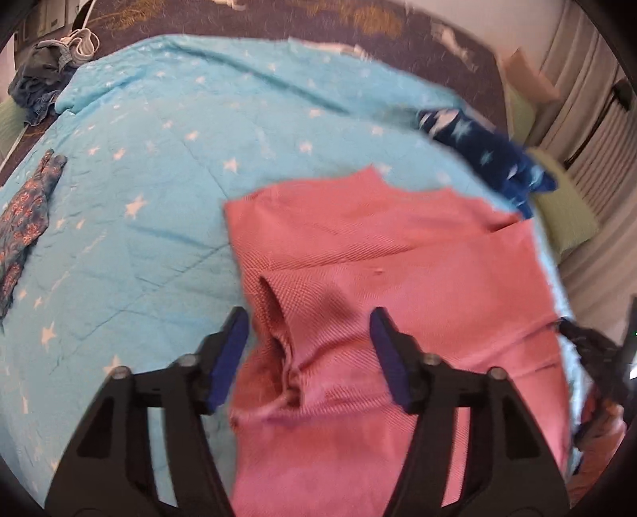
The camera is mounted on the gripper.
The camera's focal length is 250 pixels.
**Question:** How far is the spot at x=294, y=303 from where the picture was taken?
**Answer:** It's about 12.6 cm away.

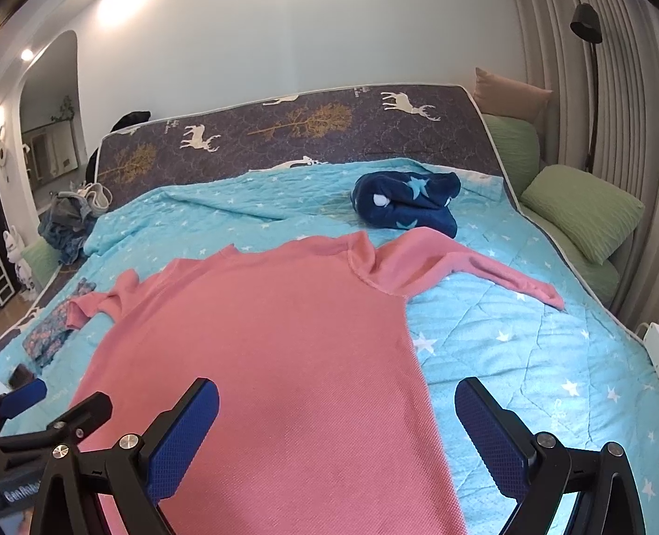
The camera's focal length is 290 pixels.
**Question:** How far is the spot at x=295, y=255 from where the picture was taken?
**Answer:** It's about 44.9 cm away.

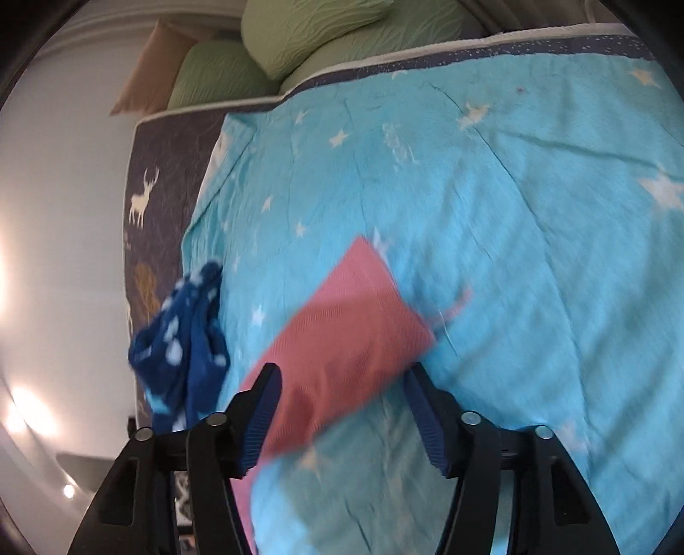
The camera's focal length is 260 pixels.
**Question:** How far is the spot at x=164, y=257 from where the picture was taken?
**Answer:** It's about 77.1 cm away.

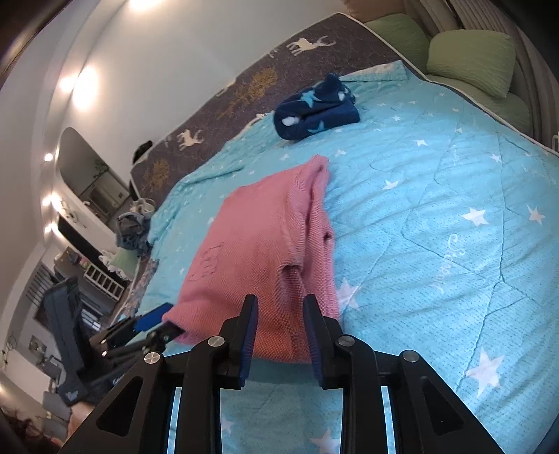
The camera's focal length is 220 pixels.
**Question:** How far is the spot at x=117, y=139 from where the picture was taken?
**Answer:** It's about 140.6 cm away.

